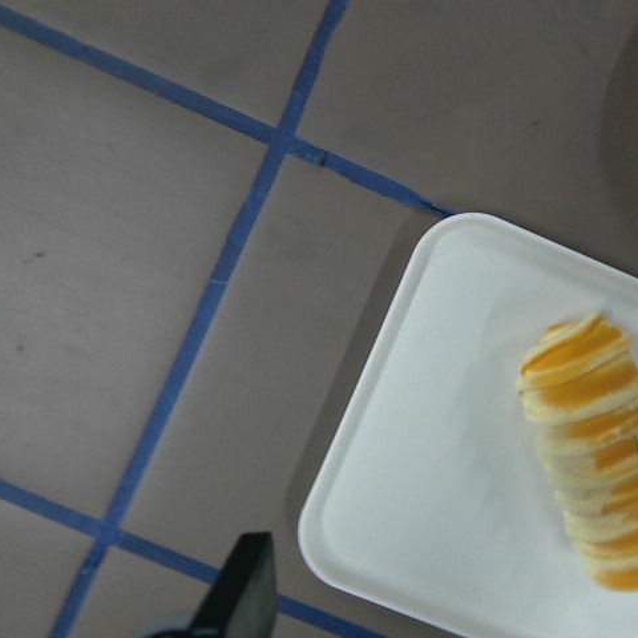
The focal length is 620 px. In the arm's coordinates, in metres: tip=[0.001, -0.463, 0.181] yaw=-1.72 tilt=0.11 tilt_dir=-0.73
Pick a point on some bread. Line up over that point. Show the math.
Bread: at (602, 445)
Where the gripper would land: (415, 416)
Error right in the image ≈ 0.092 m
Error up in the image ≈ -0.011 m
Image right, in the arm's axes = (cos(yaw), sin(yaw)) = (cos(-1.72), sin(-1.72)) = (-0.149, -0.989)
Image up, in the arm's axes = (-sin(yaw), cos(yaw)) = (0.989, -0.149)
Move = error right × image right + error up × image up = 0.092 × (-0.149, -0.989) + (-0.011) × (0.989, -0.149) = (-0.025, -0.089) m
Target = tip + move = (0.001, -0.463) + (-0.025, -0.089) = (-0.024, -0.552) m
Length of the move = √((-0.025)² + (-0.089)²) = 0.092 m
Lined up already (within 0.02 m)? 0.092 ≥ 0.02, so no
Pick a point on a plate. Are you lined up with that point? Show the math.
Plate: at (431, 519)
Where the gripper would land: (415, 416)
Error right in the image ≈ 0.008 m
Error up in the image ≈ -0.059 m
Image right, in the arm's axes = (cos(yaw), sin(yaw)) = (cos(-1.72), sin(-1.72)) = (-0.149, -0.989)
Image up, in the arm's axes = (-sin(yaw), cos(yaw)) = (0.989, -0.149)
Move = error right × image right + error up × image up = 0.008 × (-0.149, -0.989) + (-0.059) × (0.989, -0.149) = (-0.060, 0.001) m
Target = tip + move = (0.001, -0.463) + (-0.060, 0.001) = (-0.059, -0.462) m
Length of the move = √((-0.060)² + 0.001²) = 0.060 m
Lined up (within 0.02 m)? 0.060 ≥ 0.02, so no
